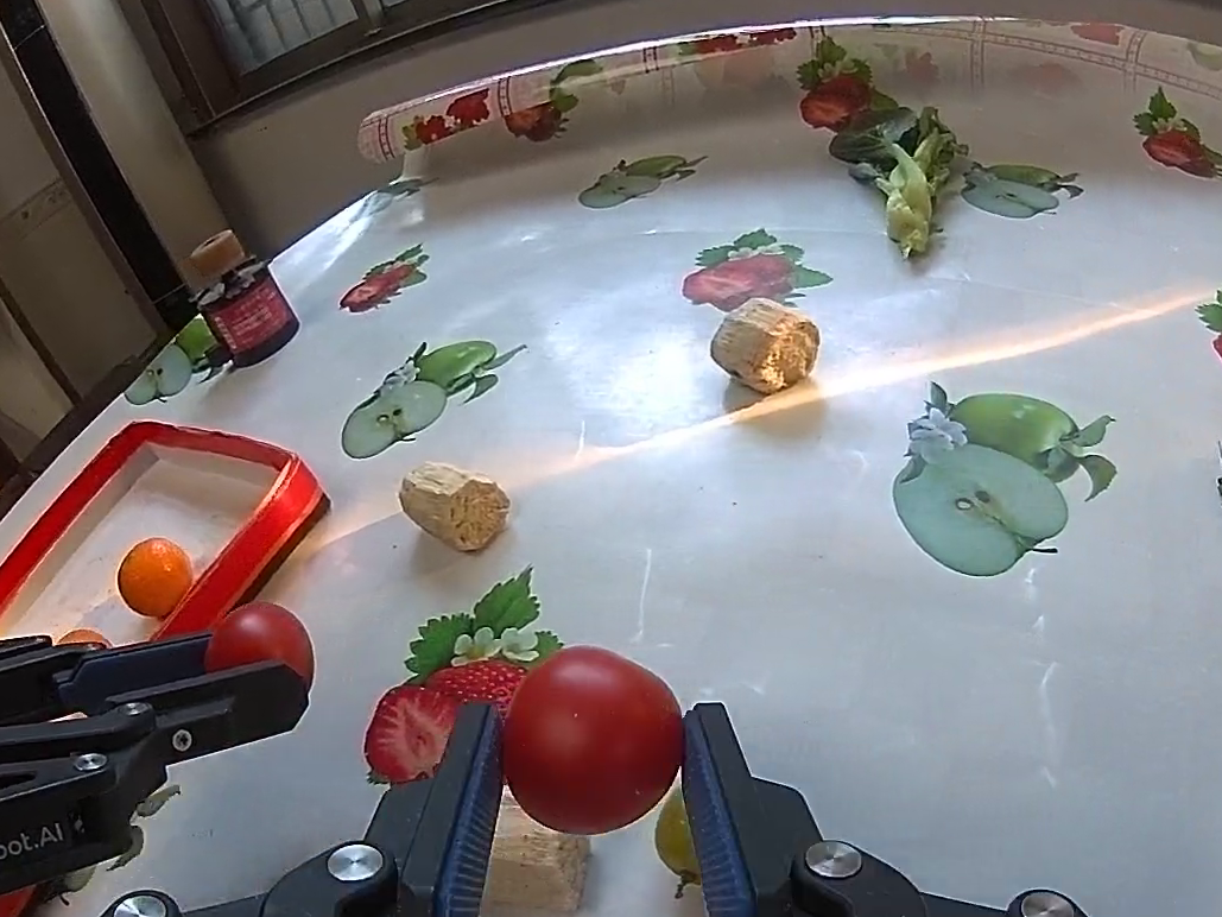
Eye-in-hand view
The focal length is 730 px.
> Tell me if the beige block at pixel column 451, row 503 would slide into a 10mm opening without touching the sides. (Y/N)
N
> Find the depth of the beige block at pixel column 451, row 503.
~25.5cm
